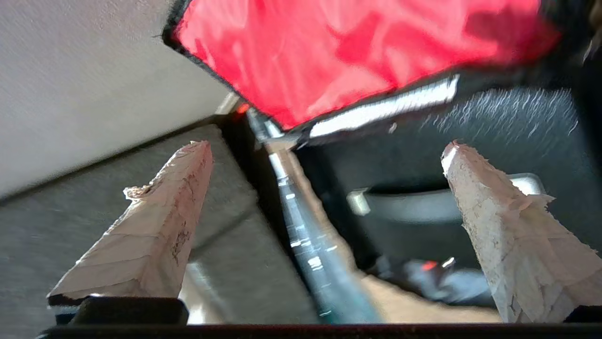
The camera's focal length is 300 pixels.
the surface at [217, 245] observed depth ... 72.6 centimeters
the surface at [555, 50] observed depth ... 15.3 centimeters
the surface at [40, 261] observed depth ... 55.6 centimeters
the surface at [271, 108] observed depth ... 35.2 centimeters
